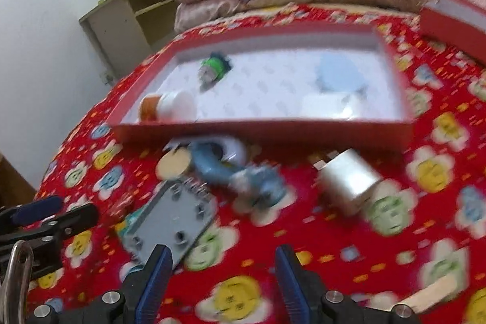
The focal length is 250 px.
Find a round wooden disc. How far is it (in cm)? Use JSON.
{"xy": [174, 164], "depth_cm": 19.4}
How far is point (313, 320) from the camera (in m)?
0.066
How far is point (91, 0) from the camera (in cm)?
105.6
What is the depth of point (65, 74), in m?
1.091
